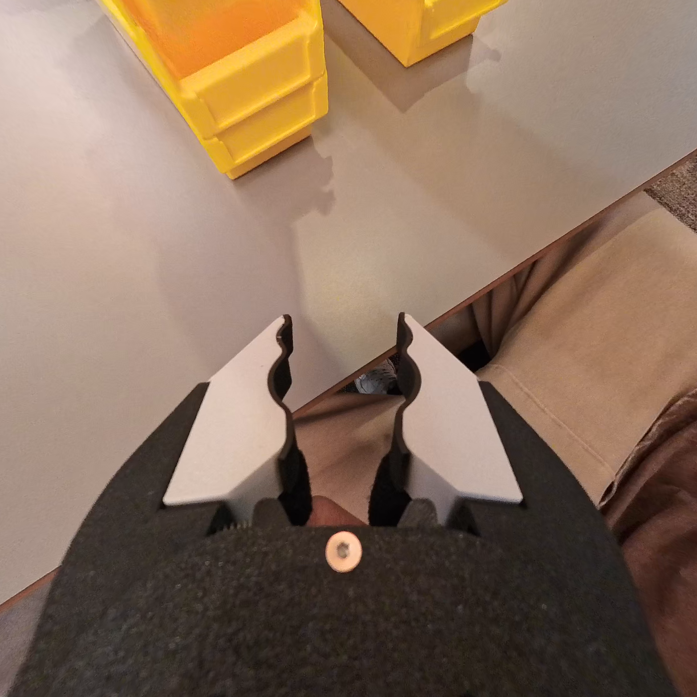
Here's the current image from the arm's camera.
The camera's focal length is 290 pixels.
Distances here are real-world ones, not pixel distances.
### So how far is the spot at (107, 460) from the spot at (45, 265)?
Estimated: 0.164 m.

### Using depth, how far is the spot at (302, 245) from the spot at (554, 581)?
My estimate is 0.225 m.

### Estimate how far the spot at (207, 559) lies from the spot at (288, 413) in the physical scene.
Roughly 0.039 m.

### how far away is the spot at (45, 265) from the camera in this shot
The spot at (45, 265) sits about 0.228 m away.

